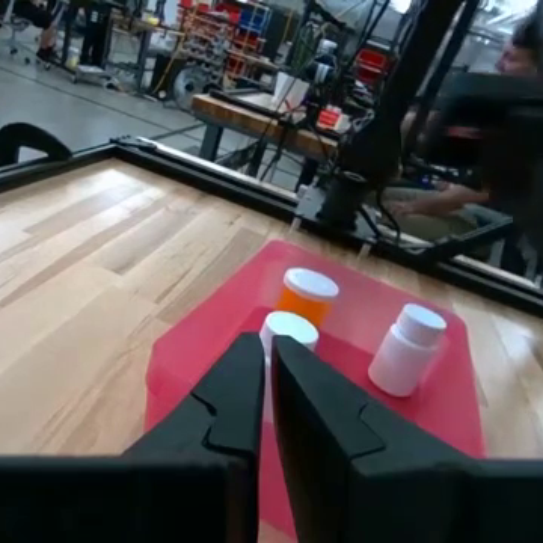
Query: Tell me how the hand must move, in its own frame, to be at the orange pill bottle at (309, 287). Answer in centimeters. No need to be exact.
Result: 5 cm right; 8 cm down; 26 cm forward
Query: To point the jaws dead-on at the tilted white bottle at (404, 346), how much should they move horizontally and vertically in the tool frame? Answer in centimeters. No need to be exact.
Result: 13 cm right; 13 cm down
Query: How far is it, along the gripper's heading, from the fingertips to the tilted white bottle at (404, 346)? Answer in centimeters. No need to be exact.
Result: 25 cm
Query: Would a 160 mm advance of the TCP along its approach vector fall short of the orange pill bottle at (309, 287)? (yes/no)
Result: yes
